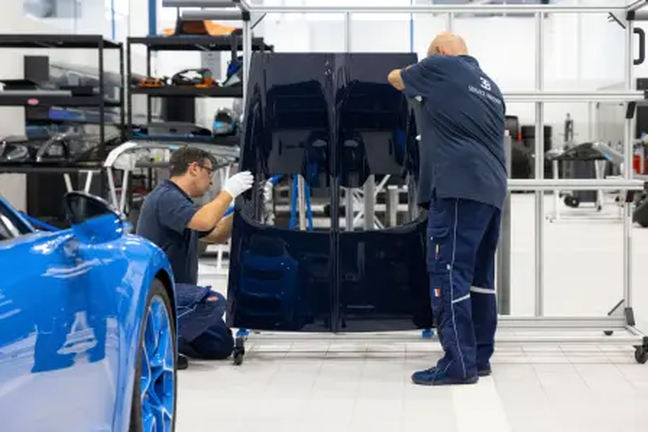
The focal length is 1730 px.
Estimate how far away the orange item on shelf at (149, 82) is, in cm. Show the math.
Opposite edges: (138, 82), (165, 81)
True span ≈ 23.8 cm
Span in pixels = √((165 - 138)² + (82 - 81)²) = 27 px
Depth = focal length · true span / span in pixels = 1730 · 23.8 / 27 = 1525.0 cm
